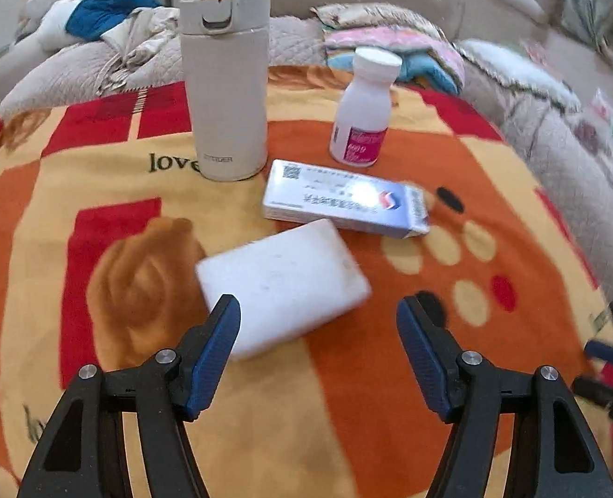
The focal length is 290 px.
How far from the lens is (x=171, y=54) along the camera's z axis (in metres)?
0.681

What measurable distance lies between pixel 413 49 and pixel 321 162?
2.381 ft

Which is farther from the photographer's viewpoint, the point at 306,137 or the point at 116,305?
the point at 306,137

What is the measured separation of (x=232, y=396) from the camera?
145 millimetres

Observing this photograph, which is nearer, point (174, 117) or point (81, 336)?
point (81, 336)

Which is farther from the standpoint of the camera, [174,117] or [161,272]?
[174,117]

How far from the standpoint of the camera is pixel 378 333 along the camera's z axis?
0.573 feet

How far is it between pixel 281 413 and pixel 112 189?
227mm

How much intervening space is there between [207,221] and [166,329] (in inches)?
3.41

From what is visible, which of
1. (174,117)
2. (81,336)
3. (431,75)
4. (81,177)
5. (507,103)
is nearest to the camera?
(81,336)

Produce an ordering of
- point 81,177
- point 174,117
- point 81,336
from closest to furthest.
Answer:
point 81,336
point 81,177
point 174,117

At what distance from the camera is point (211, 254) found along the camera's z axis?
0.193m

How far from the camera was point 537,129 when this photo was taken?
0.757 metres

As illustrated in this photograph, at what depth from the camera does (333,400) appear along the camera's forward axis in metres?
0.150

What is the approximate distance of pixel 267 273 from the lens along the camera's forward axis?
0.155 meters

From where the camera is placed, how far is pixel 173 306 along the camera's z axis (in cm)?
16.9

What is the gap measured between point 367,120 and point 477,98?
95.1 centimetres

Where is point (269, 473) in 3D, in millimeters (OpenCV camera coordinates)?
(-21, 125, 122)

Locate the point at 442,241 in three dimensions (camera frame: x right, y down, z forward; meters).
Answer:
(0.112, -0.005, 0.219)

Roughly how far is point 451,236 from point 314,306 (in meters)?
0.145

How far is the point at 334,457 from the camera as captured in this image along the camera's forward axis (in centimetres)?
13.0

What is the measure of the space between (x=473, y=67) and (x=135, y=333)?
1.605 meters

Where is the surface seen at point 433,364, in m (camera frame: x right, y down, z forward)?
(0.037, 0.035, 0.074)
